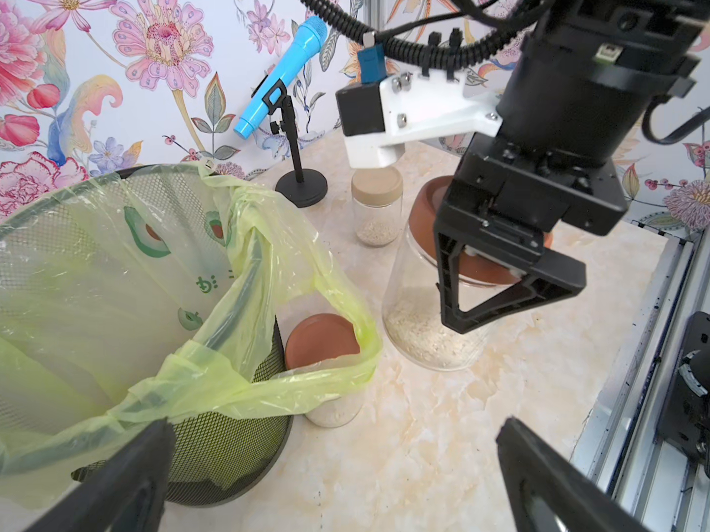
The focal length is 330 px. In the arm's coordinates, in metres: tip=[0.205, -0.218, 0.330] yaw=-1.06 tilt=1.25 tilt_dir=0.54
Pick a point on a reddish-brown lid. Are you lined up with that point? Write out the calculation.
Reddish-brown lid: at (320, 342)
Spot straight below the gripper: below the picture
Offset right in the picture ≈ -0.033 m
Offset up in the picture ≈ 0.152 m
Picture right, in the arm's axes = (cos(yaw), sin(yaw)) = (cos(-1.06), sin(-1.06)) = (0.489, -0.872)
Picture up, in the arm's axes = (-sin(yaw), cos(yaw)) = (0.872, 0.489)
Move = offset right · picture right + offset up · picture up = -0.033 · (0.489, -0.872) + 0.152 · (0.872, 0.489) = (0.116, 0.103) m
Goal = tip + move = (0.205, -0.218) + (0.116, 0.103) = (0.321, -0.115) m
Length of the move = √(0.116² + 0.103²) = 0.155 m
Lined up (within 0.02 m)? 0.155 ≥ 0.02, so no
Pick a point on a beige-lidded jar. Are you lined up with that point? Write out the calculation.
Beige-lidded jar: at (375, 210)
Spot straight below the gripper: below the picture
Offset right in the picture ≈ 0.044 m
Offset up in the picture ≈ 0.380 m
Picture right, in the arm's axes = (cos(yaw), sin(yaw)) = (cos(-1.06), sin(-1.06)) = (0.489, -0.872)
Picture up, in the arm's axes = (-sin(yaw), cos(yaw)) = (0.872, 0.489)
Move = offset right · picture right + offset up · picture up = 0.044 · (0.489, -0.872) + 0.380 · (0.872, 0.489) = (0.353, 0.147) m
Goal = tip + move = (0.205, -0.218) + (0.353, 0.147) = (0.558, -0.071) m
Length of the move = √(0.353² + 0.147²) = 0.382 m
Lined up (within 0.02 m)? 0.382 ≥ 0.02, so no
